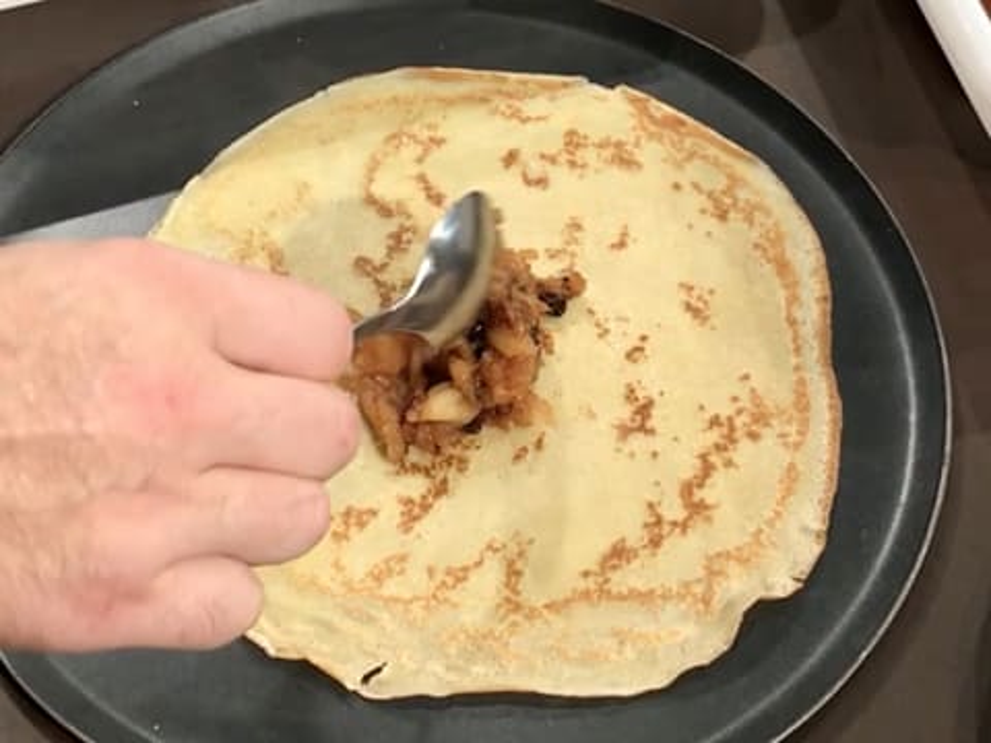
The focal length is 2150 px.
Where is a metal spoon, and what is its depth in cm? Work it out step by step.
Location: (444, 277)
Opposite edges: (409, 331), (490, 205)
Size in the image = sqrt((490 - 409)^2 + (331 - 205)^2) = 150 px
Actual size ≈ 5.4 cm
Depth = focal length * actual size / size in the image = 2150 * 5.4 / 150 = 77.4 cm
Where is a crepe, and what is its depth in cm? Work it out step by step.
Location: (620, 384)
Opposite edges: (440, 69), (657, 688)
Size in the image = sqrt((657 - 440)^2 + (688 - 69)^2) = 656 px
Actual size ≈ 24.5 cm
Depth = focal length * actual size / size in the image = 2150 * 24.5 / 656 = 80.3 cm
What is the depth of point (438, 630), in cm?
76.2
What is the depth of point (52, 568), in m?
0.59
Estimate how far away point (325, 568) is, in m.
0.78
